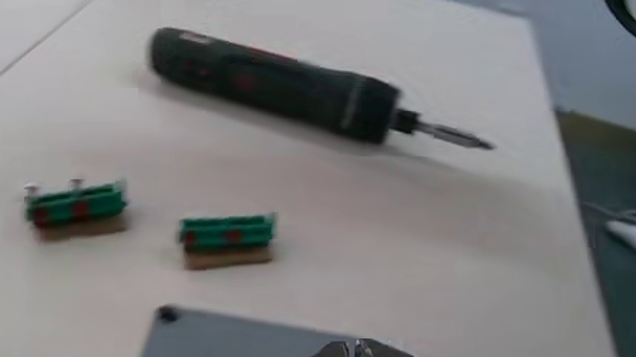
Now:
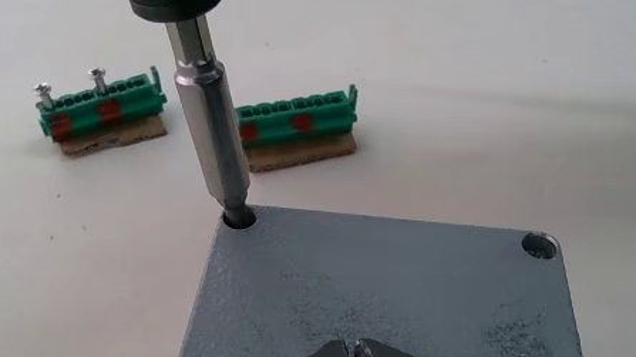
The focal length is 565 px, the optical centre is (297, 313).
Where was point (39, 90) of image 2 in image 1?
[28, 188]
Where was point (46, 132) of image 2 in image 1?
[29, 219]
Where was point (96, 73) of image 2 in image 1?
[74, 181]
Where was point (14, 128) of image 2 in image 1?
[3, 212]
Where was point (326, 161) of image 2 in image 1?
[247, 266]
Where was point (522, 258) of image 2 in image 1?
out of view
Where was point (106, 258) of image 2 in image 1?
[64, 323]
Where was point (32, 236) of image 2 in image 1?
[7, 300]
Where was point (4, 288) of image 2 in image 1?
out of view
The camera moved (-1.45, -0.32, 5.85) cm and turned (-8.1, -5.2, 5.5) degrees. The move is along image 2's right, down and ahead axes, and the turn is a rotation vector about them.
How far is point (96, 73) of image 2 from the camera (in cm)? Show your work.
Match in image 1: (74, 181)
Lens distortion: small
Corrected for the turn = (74, 181) rotated by (8.1, 5.2, -5.5) degrees = (108, 119)
Parallax in y = 119 - 73 = 46 px
Pixels from centre = 119 - 313 = -194 px
Depth = (focal length * move down - pixels from centre * move ahead) / parallax = (565 * (-0.32) - (-194) * 5.85) / 46 = (-180.8 - (-1134.9)) / 46 = 954.1 / 46 = 20.7 cm
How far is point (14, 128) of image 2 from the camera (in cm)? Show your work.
Match in image 1: (3, 212)
Lens distortion: small
Corrected for the turn = (3, 212) rotated by (8.1, 5.2, -5.5) degrees = (45, 160)
Parallax in y = 160 - 128 = 32 px
Pixels from centre = 160 - 313 = -153 px
Depth = (focal length * move down - pixels from centre * move ahead) / parallax = (565 * (-0.32) - (-153) * 5.85) / 32 = (-180.8 - (-895.05)) / 32 = 714.25 / 32 = 22.3 cm
